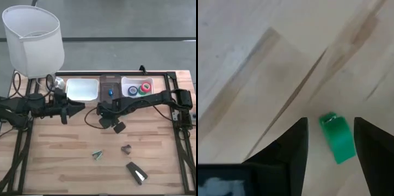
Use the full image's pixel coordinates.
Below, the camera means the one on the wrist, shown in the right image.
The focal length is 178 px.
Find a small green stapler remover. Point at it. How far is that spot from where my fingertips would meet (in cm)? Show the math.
Where the fingertips would meet: pixel (335, 128), depth: about 10.9 cm
Small green stapler remover: pixel (336, 138), depth: about 13.0 cm
Ahead = object depth - fingertip depth = 13.0 - 10.9 = 2.1 cm
Right of the fingertips: about 0.3 cm
Down from the fingertips: about 1.1 cm
Distance = sqrt(ahead^2 + right^2 + down^2) = sqrt(2.1^2 + 0.3^2 + 1.1^2) = 2.4 cm
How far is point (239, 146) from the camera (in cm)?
13.7
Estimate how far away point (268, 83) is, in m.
0.136
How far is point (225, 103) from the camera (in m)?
0.131
